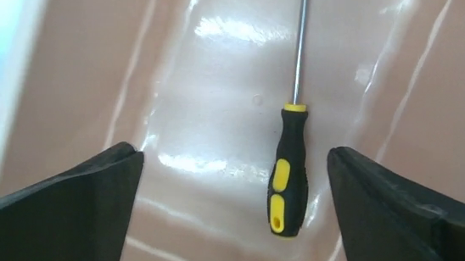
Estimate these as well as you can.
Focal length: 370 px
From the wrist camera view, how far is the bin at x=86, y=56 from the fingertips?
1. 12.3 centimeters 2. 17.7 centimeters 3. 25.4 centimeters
1
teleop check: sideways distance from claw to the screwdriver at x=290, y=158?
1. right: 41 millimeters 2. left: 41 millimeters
1
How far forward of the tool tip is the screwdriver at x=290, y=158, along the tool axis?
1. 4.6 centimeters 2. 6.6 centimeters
2
